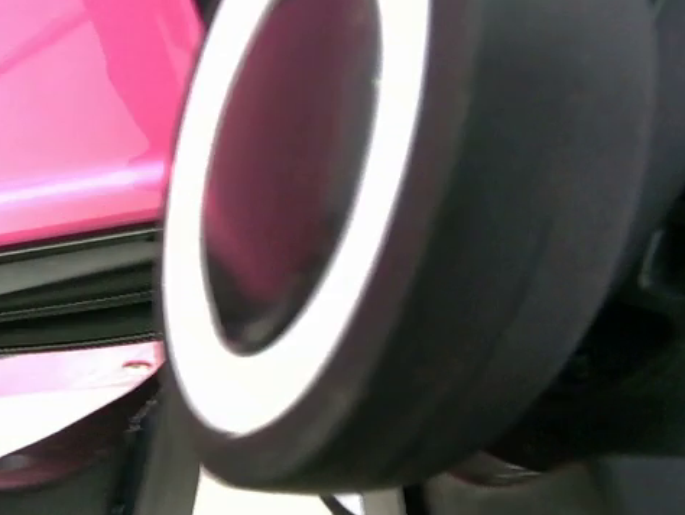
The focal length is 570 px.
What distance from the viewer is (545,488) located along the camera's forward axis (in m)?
0.033

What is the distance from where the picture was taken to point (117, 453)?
7.5cm

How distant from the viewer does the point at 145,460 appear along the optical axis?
0.075m

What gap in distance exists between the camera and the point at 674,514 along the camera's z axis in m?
0.032

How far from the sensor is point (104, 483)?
63 millimetres

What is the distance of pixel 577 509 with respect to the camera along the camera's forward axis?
0.108ft

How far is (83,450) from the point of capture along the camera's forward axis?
76 millimetres
